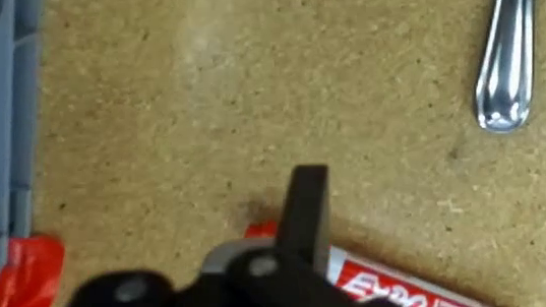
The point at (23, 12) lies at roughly 29.6 cm from the camera.
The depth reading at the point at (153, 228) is 33.4 cm.
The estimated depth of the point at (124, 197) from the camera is 32.9 cm.
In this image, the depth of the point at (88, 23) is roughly 29.7 cm.
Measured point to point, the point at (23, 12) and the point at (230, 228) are 11.6 cm apart.
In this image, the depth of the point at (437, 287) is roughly 30.9 cm.
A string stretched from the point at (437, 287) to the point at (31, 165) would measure 17.5 cm.
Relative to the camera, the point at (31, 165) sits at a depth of 32.8 cm.
